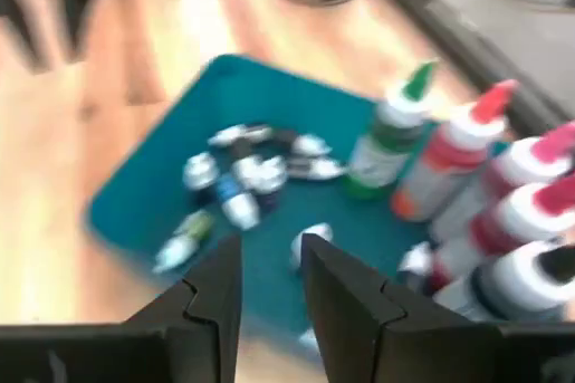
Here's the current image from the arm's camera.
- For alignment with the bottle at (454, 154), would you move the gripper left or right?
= right
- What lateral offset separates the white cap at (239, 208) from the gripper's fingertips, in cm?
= left by 0.8
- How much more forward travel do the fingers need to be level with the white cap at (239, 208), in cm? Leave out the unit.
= 14.9
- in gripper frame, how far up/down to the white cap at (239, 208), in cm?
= down by 5.4
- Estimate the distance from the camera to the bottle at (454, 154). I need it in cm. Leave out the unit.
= 22.6
